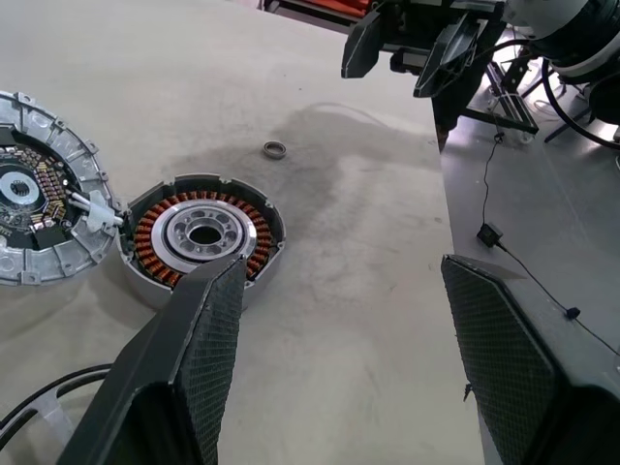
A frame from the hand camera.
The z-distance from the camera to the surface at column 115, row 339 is 19.0 cm.
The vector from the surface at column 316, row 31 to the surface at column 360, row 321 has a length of 46.7 cm.
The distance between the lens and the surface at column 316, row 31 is 54.1 cm.
